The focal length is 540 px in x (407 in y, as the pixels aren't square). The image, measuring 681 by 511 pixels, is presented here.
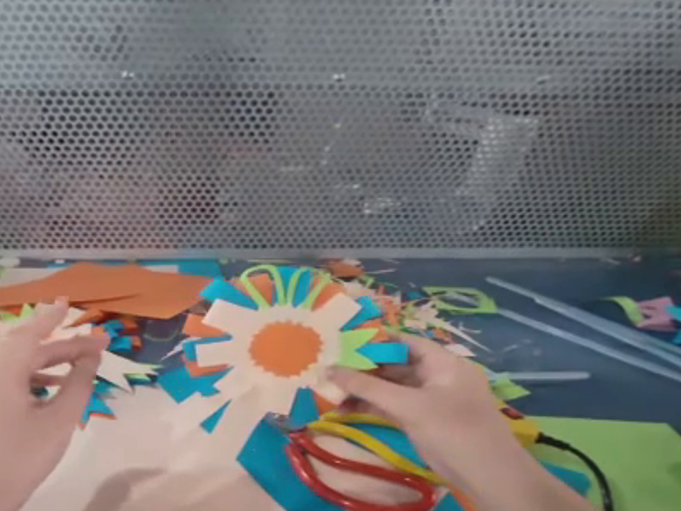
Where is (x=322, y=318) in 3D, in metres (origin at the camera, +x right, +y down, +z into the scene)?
(-0.010, 0.045, 0.313)

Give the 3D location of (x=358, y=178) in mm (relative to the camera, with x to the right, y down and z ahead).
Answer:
(17, -150, 952)

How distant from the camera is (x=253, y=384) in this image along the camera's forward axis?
0.296m

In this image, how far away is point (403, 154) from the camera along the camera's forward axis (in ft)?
3.280

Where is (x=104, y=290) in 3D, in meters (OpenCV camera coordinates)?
(-0.250, 0.041, 0.559)

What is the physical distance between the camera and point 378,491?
0.318 meters

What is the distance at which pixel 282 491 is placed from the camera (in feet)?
0.999

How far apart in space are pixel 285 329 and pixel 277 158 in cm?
66.7

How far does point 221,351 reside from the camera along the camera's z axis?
29.6cm

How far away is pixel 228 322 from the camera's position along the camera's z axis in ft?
0.988

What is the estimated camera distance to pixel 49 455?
21.7 cm

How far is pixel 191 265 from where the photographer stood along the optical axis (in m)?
0.662

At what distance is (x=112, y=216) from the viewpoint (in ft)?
2.414
